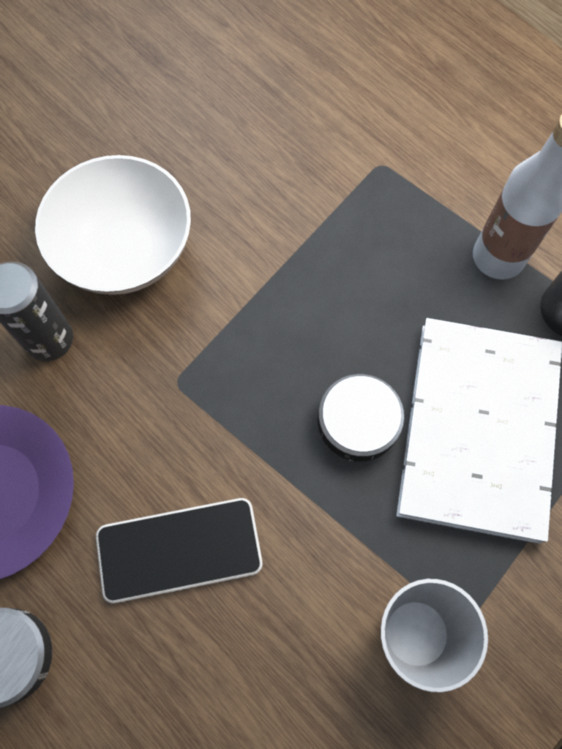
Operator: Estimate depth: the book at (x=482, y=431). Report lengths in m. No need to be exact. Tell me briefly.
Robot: About 0.75 metres.
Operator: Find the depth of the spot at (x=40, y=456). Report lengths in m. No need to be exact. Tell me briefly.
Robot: It's 0.75 metres away.
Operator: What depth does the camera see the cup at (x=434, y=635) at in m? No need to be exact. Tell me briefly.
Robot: I'd say 0.70 metres.
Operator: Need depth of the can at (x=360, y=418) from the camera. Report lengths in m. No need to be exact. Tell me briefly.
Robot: The camera is 0.74 metres from the can at (x=360, y=418).
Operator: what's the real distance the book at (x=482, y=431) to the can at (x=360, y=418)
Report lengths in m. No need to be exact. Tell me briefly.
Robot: About 0.13 metres apart.
